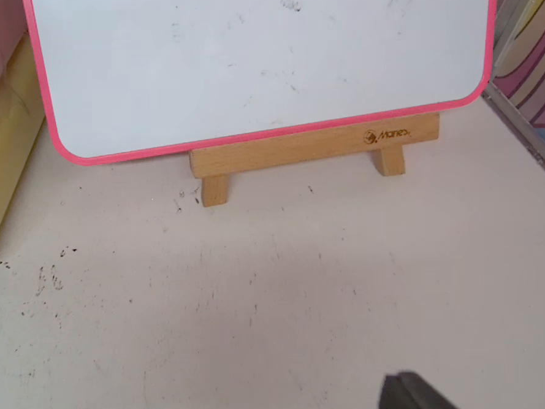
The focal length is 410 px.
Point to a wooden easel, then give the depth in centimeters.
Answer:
(316, 151), 32.2 centimeters

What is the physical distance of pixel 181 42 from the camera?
0.280m

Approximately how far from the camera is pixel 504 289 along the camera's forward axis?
13.01 inches

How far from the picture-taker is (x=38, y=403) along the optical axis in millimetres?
237

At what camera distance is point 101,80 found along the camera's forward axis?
0.269m

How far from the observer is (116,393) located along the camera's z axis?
24.8 centimetres

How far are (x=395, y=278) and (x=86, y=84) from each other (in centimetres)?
25.6

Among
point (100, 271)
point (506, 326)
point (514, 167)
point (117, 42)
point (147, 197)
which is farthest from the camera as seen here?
point (514, 167)

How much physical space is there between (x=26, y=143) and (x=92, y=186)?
0.218ft

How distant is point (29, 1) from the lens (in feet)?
0.776

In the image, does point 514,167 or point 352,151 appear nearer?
point 352,151

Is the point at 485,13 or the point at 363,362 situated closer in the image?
the point at 363,362

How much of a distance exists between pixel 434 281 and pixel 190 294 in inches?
6.81

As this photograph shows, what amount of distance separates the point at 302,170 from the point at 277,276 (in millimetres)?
104

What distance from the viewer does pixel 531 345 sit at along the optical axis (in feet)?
1.012

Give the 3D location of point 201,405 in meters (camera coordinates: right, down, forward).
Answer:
(-0.045, 0.110, 0.254)

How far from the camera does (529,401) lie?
0.287 metres

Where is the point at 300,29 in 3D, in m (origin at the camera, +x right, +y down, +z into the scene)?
(0.019, -0.122, 0.306)
